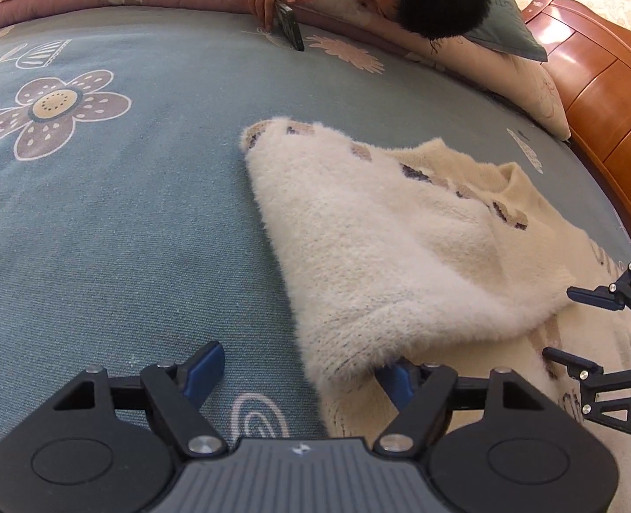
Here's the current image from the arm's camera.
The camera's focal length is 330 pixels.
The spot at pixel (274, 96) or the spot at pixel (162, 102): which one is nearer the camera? spot at pixel (162, 102)
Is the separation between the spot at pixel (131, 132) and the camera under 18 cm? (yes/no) no
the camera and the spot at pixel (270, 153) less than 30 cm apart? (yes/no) yes
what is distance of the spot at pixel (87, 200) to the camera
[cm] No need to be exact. 18
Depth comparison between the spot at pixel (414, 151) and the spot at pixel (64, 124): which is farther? spot at pixel (414, 151)
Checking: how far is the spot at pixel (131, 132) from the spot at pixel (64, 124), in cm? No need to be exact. 8
